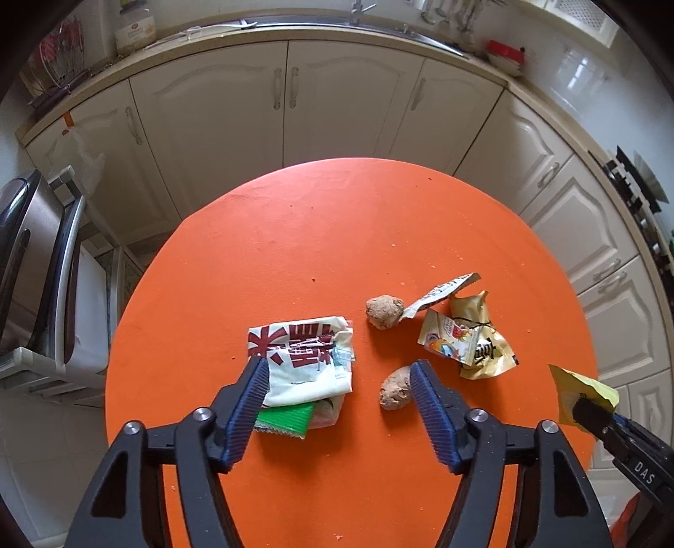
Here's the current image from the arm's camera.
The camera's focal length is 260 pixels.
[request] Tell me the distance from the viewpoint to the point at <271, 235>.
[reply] About 24.3 cm
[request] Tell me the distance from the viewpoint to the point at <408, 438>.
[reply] About 18.8 cm
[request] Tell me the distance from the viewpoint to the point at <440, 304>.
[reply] About 23.8 cm
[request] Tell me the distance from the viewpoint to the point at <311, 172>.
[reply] About 28.5 cm
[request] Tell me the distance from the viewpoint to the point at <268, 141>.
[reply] About 72.4 cm
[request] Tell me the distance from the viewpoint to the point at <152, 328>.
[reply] About 19.4 cm
